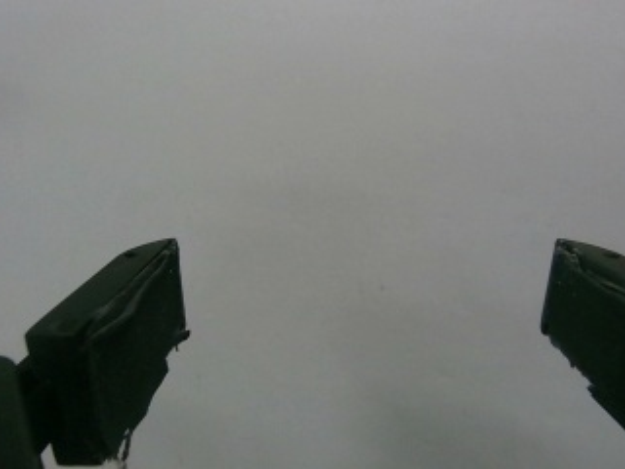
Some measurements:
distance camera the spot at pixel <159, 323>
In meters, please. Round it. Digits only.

0.08

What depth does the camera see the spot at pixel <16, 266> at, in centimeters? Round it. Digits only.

18

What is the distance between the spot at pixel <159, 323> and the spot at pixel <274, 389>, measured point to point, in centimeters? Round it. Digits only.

8

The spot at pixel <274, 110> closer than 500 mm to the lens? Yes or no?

Yes.

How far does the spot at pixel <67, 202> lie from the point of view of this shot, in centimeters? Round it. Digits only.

20

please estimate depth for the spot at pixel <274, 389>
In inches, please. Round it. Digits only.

6

